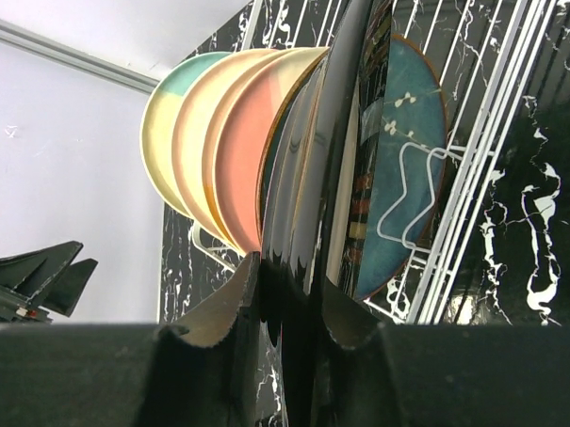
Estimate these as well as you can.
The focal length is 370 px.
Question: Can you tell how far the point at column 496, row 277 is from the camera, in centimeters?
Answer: 32.0 cm

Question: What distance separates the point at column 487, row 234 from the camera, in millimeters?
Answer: 330 mm

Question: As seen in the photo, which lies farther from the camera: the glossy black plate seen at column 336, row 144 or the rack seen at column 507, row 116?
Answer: the rack

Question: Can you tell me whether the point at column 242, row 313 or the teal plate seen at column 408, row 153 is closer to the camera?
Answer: the point at column 242, row 313

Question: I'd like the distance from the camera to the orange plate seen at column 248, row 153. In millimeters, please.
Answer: 299 mm

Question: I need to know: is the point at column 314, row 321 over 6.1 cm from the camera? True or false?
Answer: true

